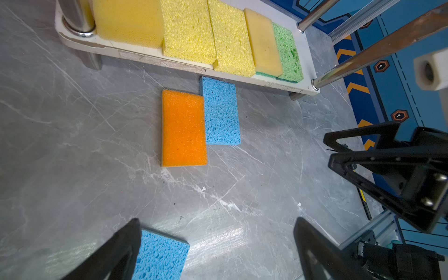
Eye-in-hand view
Which way should the camera pan to bring the green sponge at (293, 75) to the centre of the view, left or right? right
After mirroring the image left-to-right, which would appear higher, the orange sponge at (184, 148) or the yellow sponge at (128, 21)? the yellow sponge
Would shifting the green sponge at (293, 75) to the left, in the camera's view, reduce its clearance from the yellow sponge at (128, 21)? yes
In pixel coordinates with the origin at the top-left and y increasing downward, which has the smaller y value: the green sponge at (293, 75) or the orange sponge at (184, 148)? the green sponge
First claim: the yellow sponge at (128, 21) is closer to the camera than the green sponge at (293, 75). Second claim: the green sponge at (293, 75) is closer to the camera than the yellow sponge at (128, 21). Which should be rejected, the first claim or the second claim? the second claim
